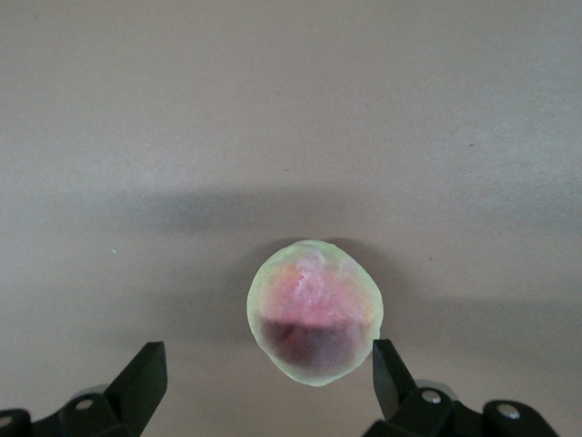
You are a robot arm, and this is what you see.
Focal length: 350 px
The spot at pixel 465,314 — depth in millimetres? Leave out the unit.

216

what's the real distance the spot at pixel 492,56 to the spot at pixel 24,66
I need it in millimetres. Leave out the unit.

320

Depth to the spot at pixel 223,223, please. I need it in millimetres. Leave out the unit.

241

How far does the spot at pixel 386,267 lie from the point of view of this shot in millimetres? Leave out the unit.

222

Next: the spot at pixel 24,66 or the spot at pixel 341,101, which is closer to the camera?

spot at pixel 341,101

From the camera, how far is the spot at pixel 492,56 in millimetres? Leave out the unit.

200

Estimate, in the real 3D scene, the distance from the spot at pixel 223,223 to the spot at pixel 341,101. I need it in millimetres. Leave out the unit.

111

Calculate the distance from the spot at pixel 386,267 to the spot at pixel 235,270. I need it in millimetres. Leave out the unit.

101

